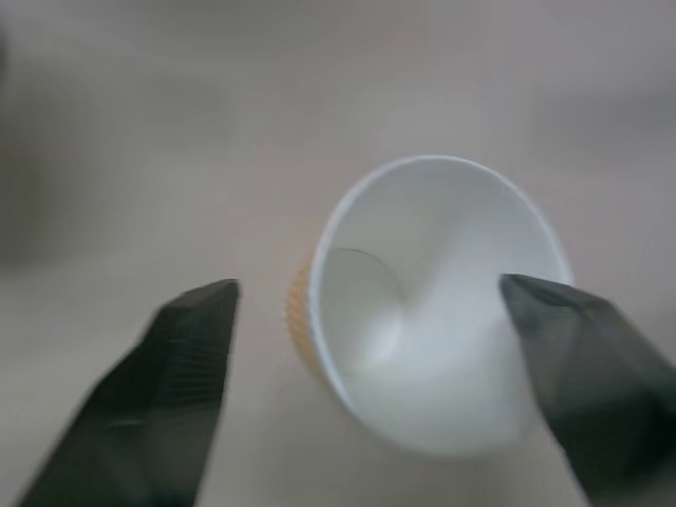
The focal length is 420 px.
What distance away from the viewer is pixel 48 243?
0.158 meters

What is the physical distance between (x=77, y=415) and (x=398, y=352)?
0.142 metres

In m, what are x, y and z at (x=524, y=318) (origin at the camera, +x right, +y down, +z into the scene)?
(0.041, 0.013, 0.089)

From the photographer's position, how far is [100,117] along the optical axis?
0.563 ft

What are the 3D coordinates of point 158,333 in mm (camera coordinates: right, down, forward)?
(-29, 13, 69)

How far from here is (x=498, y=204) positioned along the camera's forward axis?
12.5cm

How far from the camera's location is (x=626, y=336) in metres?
0.066

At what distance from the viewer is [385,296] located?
0.637 feet

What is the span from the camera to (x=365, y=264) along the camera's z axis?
194mm

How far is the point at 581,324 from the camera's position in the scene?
0.232 ft

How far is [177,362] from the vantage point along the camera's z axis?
0.210 feet

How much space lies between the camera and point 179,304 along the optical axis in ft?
0.255

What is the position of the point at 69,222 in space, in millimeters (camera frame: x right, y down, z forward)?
(-104, -14, 162)
